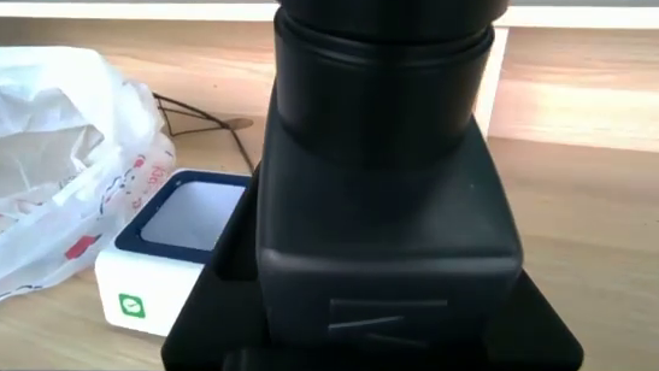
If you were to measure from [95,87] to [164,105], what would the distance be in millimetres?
218

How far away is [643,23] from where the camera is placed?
0.332 metres

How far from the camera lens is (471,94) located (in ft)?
0.209

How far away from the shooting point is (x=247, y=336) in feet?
0.220

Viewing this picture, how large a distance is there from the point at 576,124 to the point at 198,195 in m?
0.457

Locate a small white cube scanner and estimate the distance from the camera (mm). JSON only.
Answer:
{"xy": [164, 266], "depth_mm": 236}

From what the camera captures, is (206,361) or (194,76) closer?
(206,361)

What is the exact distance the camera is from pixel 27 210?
38.2 cm

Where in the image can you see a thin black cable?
(224, 127)

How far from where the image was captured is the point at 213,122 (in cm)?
59.9

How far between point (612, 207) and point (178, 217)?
1.337 feet

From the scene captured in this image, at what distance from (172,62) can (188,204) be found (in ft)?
1.313

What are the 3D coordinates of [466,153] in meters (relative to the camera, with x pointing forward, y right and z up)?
(0.070, 0.024, 0.006)

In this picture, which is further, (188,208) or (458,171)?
(188,208)

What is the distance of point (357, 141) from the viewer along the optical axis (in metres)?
0.063

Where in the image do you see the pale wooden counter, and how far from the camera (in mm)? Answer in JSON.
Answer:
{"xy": [616, 231], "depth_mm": 360}

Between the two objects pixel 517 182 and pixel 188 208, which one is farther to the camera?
pixel 517 182

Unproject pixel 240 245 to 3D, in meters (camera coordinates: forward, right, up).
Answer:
(0.082, -0.019, -0.013)

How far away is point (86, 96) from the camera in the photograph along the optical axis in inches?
16.69

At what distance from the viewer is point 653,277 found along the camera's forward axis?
1.020ft

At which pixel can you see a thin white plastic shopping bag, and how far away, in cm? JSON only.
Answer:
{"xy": [21, 166], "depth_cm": 45.5}
